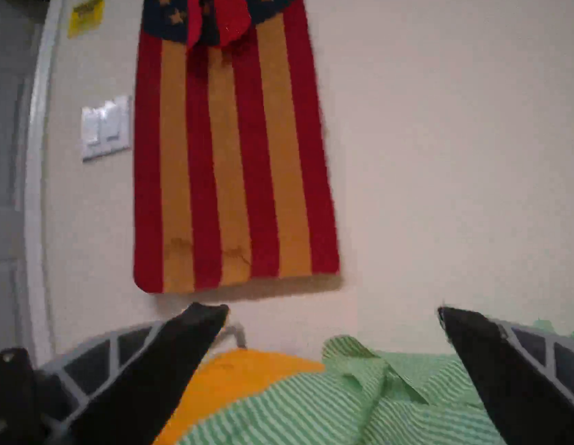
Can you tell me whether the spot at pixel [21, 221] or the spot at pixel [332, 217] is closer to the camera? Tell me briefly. The spot at pixel [332, 217] is nearer.
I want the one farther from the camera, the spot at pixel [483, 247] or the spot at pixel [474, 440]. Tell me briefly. the spot at pixel [483, 247]
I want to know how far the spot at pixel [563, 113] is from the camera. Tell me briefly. Estimated at 460mm.
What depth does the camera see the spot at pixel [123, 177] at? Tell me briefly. Close to 625mm.
